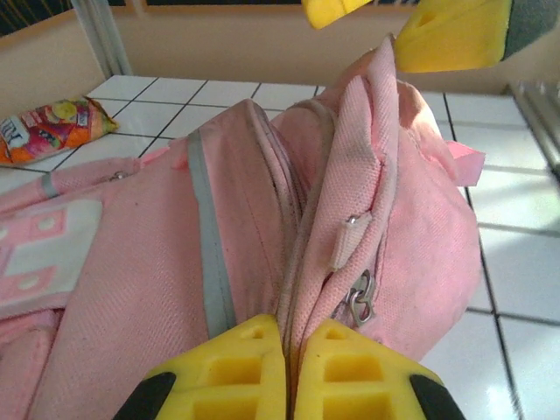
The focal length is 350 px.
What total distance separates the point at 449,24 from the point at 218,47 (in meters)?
0.592

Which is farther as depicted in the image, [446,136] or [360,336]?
[446,136]

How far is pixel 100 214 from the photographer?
0.897 feet

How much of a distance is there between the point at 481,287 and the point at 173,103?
1.643 feet

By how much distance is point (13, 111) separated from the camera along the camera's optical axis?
519 mm

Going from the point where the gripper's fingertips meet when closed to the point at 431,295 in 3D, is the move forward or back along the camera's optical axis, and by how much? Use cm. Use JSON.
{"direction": "forward", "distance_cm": 2.6}

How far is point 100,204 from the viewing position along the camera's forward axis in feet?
0.930

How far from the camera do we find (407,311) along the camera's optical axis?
11.4cm

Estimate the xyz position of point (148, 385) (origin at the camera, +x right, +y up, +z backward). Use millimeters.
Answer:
(-23, -31, -60)

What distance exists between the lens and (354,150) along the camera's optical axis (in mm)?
95

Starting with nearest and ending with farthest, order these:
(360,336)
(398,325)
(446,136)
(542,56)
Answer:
(360,336), (398,325), (446,136), (542,56)

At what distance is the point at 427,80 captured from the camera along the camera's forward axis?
0.571 meters

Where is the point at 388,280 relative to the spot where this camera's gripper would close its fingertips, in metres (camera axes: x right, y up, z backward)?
(0.034, 0.012, -0.017)

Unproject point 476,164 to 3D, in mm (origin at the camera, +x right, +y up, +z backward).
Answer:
(144, 34, -250)

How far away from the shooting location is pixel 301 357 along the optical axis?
0.072 metres

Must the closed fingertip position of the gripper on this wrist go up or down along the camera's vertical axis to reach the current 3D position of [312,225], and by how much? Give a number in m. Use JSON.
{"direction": "up", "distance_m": 0.030}

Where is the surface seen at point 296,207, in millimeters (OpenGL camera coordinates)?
(6, 1, -124)

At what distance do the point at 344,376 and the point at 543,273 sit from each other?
1.017ft

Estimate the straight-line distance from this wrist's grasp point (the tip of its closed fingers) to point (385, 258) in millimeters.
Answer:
42

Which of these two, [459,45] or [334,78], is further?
[334,78]

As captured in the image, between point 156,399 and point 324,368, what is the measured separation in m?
0.031

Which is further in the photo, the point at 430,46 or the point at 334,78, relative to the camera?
the point at 334,78

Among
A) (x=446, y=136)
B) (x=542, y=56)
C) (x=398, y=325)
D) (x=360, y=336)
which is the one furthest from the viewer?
(x=542, y=56)

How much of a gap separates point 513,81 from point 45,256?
679 millimetres

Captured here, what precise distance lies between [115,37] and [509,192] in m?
0.705

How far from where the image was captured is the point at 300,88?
580mm

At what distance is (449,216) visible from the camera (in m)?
0.133
